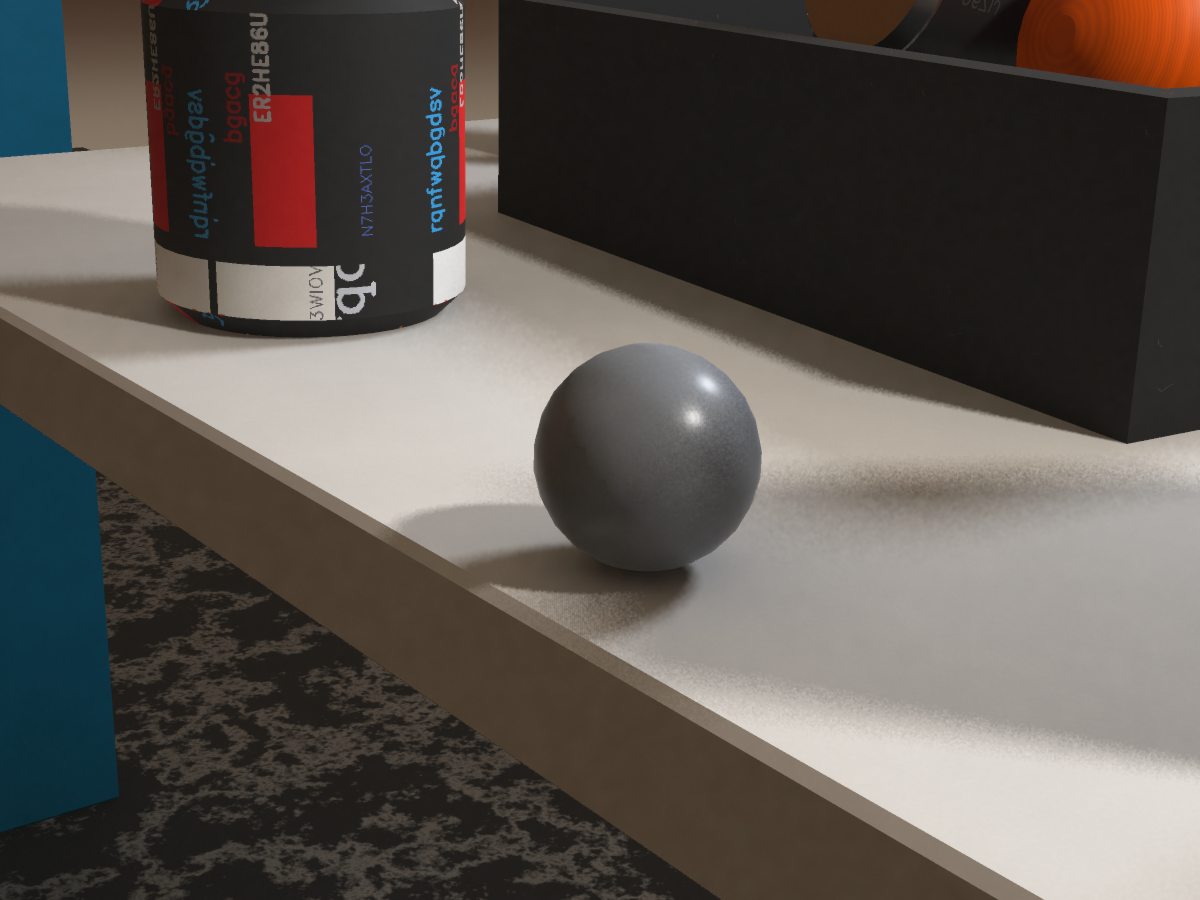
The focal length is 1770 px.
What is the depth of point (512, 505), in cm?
34.4
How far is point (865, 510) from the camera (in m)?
0.345
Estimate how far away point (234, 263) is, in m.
0.452
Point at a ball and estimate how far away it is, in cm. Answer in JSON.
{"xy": [647, 457], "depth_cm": 29.0}
